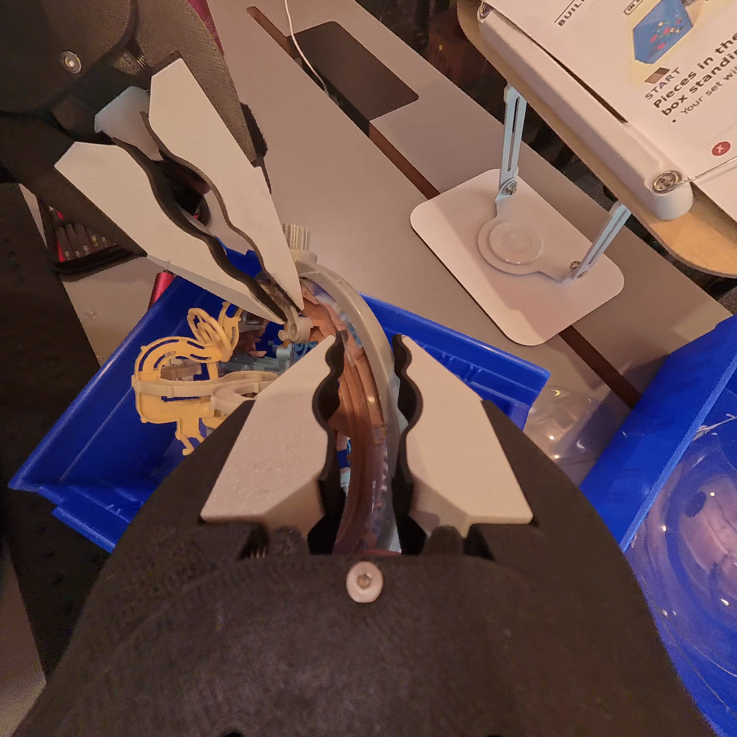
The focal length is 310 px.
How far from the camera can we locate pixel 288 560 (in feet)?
0.171

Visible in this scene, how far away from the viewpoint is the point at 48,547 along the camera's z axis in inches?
9.54

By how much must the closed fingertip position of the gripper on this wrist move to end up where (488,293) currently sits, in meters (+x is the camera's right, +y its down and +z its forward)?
(0.135, -0.069, 0.196)

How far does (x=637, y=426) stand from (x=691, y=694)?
190 mm

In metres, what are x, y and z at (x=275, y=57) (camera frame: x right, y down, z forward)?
(-0.151, -0.508, 0.505)

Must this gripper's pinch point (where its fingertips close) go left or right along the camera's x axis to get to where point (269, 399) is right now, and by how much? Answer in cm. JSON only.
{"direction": "left", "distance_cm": 3.0}

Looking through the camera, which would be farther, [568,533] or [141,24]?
[141,24]

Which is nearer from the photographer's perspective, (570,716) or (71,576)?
(570,716)

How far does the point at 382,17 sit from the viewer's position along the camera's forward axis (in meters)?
2.156

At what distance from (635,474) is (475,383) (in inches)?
4.85

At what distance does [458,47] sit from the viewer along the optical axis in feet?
5.979

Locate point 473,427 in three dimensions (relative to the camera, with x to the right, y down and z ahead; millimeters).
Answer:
(29, 16, 84)

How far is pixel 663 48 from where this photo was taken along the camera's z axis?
17.3 centimetres

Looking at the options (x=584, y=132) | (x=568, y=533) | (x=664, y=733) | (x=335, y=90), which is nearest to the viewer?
(x=664, y=733)

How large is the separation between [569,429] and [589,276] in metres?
0.185

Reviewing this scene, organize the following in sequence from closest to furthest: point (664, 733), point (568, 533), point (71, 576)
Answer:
point (664, 733) < point (568, 533) < point (71, 576)

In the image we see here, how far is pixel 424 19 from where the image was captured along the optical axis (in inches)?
79.34

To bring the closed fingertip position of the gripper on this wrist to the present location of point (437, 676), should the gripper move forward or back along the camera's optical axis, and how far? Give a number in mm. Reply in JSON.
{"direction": "back", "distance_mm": 112}

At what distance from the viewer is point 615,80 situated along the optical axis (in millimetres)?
185

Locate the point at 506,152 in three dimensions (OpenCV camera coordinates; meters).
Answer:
(0.148, -0.231, 0.331)

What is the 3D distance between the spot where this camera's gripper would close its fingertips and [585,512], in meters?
0.109

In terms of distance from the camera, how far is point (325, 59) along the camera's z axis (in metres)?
0.503

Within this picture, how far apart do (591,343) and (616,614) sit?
1.154ft

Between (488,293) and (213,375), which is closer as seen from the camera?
(213,375)

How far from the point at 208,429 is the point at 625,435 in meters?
0.335

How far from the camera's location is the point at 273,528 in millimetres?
63

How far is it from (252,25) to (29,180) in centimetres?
67.0
